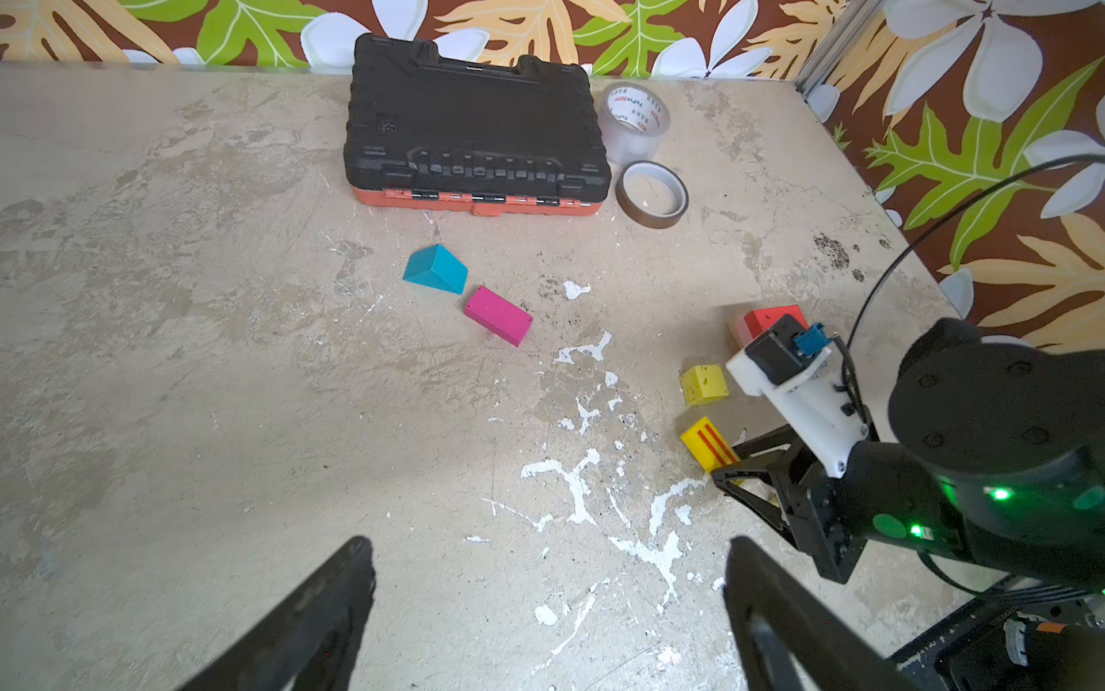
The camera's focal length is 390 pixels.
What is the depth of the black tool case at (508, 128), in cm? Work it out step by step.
Physical size ≈ 25.7 cm
Endpoints: (348, 111), (601, 139)
Size in the image = sqrt((601 - 348)^2 + (139 - 111)^2) = 255 px
Depth = focal length * physical size / size in the image = 390 * 25.7 / 255 = 39.3 cm
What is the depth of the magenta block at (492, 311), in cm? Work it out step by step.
Physical size ≈ 6.0 cm
Endpoints: (471, 298), (526, 333)
Size in the image = sqrt((526 - 471)^2 + (333 - 298)^2) = 65 px
Depth = focal length * physical size / size in the image = 390 * 6.0 / 65 = 36.0 cm
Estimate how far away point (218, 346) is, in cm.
31.6
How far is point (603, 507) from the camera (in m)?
0.33
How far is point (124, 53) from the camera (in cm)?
42.8
